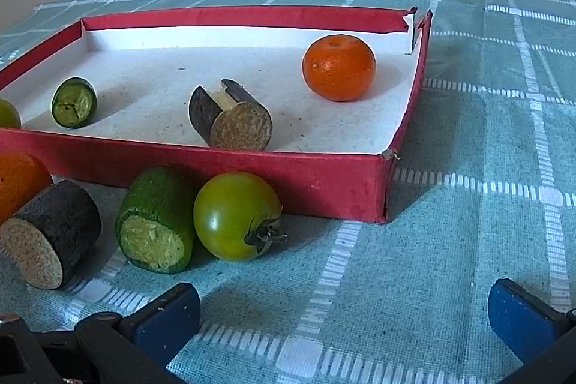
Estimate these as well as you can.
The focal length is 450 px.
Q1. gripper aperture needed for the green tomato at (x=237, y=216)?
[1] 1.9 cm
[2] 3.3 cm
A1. [2] 3.3 cm

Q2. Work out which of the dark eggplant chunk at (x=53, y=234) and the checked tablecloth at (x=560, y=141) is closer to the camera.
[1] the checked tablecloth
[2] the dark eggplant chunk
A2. [2] the dark eggplant chunk

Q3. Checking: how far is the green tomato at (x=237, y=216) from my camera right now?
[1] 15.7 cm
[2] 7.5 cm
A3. [1] 15.7 cm

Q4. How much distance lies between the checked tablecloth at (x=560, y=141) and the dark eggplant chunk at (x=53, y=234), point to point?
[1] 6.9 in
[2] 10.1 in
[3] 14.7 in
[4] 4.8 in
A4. [2] 10.1 in

